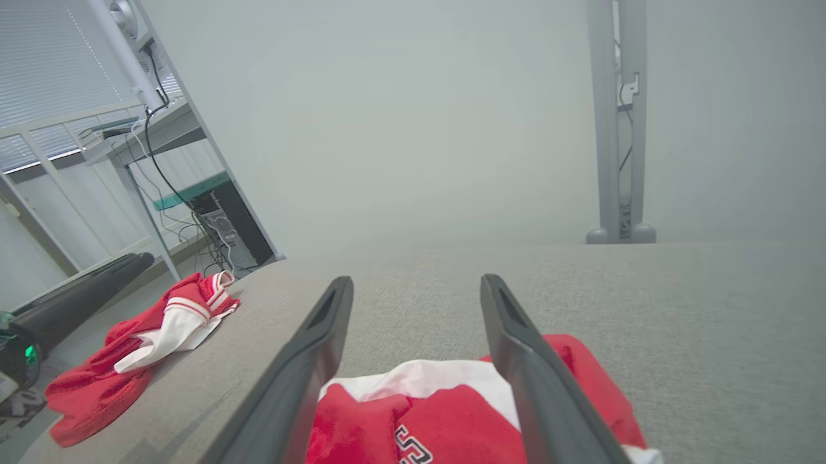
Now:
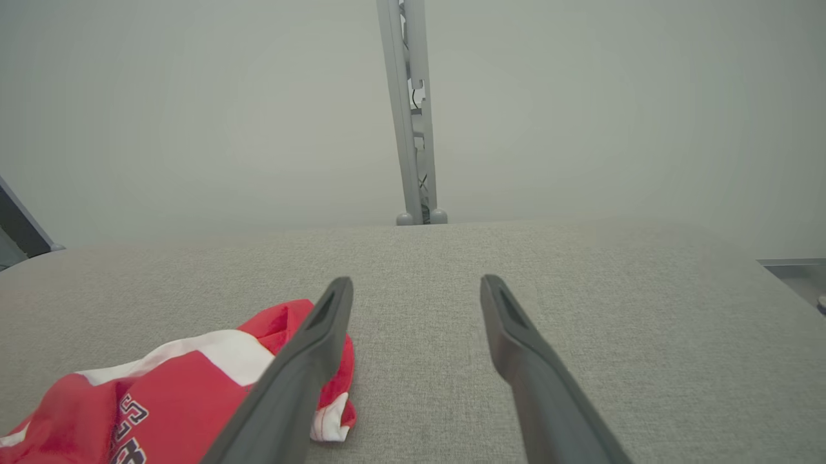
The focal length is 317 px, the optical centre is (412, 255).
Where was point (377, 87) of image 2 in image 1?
[577, 88]
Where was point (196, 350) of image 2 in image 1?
[465, 385]
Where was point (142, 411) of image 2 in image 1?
[424, 452]
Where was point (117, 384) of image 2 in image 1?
[393, 411]
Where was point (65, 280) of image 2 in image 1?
[299, 285]
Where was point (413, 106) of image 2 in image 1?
[620, 102]
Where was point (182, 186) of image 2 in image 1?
[374, 205]
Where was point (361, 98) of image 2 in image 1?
[557, 103]
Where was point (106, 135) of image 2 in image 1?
[320, 164]
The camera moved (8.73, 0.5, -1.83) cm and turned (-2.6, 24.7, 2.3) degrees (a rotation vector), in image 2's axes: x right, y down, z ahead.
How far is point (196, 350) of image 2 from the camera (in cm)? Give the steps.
Same point in image 1: (465, 385)
Lens distortion: small
Corrected for the turn = (465, 385) rotated by (2.6, -24.7, -2.3) degrees = (331, 371)
Disparity in x = 331 - 196 = 135 px
Pixels from centre = 331 - 412 = -81 px
Depth = (focal length * move right - pixels from centre * move ahead) / disparity = (317 * 8.73 - (-81) * (-1.83)) / 135 = (2767.41 - 148.23) / 135 = 2619.18 / 135 = 19.4 cm
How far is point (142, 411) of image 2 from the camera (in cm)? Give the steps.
Same point in image 1: (424, 452)
Lens distortion: too large to triangulate
Depth by eye ~ 15.7 cm
